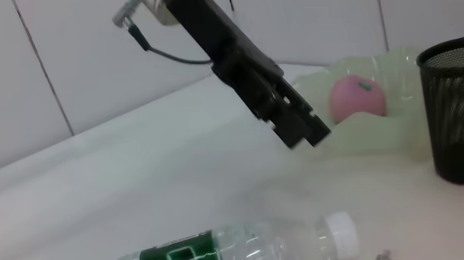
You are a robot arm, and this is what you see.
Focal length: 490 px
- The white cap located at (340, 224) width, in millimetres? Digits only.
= 15
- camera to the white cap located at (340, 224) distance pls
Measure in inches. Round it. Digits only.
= 13
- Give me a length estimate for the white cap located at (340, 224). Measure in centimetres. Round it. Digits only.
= 3
